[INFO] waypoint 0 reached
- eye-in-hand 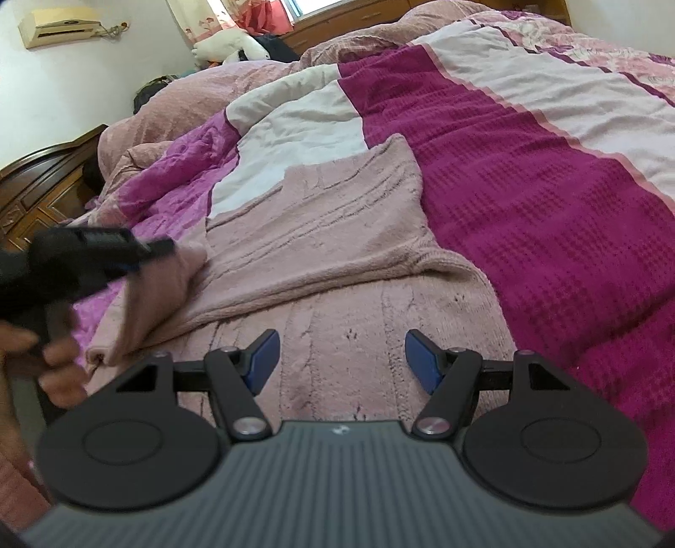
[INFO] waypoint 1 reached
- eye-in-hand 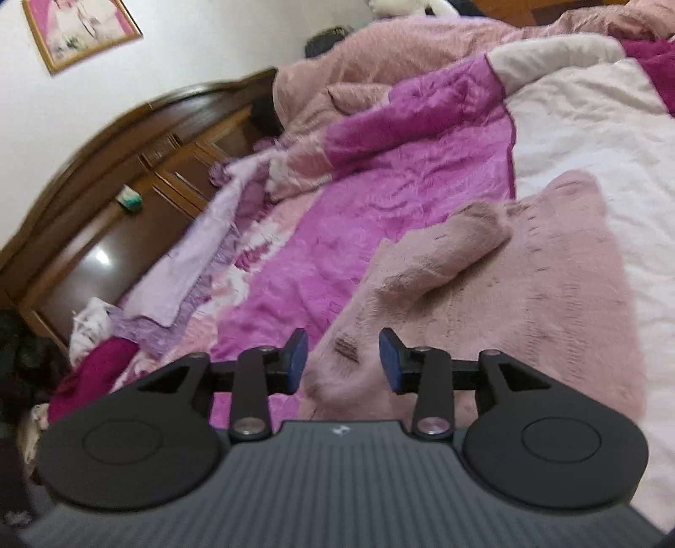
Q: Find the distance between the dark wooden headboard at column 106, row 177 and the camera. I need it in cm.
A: 94.7 cm.
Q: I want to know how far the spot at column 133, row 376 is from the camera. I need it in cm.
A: 47.6 cm.
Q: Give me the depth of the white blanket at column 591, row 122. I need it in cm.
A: 29.5 cm.
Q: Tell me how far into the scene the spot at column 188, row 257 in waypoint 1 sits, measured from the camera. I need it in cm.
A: 66.0 cm.
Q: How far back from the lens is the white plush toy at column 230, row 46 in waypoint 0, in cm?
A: 180.3 cm.
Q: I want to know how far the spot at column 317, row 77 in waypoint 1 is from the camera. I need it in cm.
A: 98.2 cm.
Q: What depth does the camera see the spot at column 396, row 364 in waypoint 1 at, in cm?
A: 9.8 cm.
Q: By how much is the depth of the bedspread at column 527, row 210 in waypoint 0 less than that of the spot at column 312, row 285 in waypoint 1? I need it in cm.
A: 19.2 cm.
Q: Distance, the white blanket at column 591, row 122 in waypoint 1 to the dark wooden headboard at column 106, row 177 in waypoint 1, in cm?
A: 143.5 cm.
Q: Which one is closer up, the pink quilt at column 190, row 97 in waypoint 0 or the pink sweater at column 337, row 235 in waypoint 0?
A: The pink sweater.
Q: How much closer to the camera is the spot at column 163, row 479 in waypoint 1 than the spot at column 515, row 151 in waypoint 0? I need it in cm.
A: 21.3 cm.
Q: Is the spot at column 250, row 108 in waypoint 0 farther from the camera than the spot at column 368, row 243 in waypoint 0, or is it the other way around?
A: The spot at column 250, row 108 in waypoint 0.
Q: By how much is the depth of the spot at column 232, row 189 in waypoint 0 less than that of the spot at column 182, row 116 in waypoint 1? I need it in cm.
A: 75.2 cm.
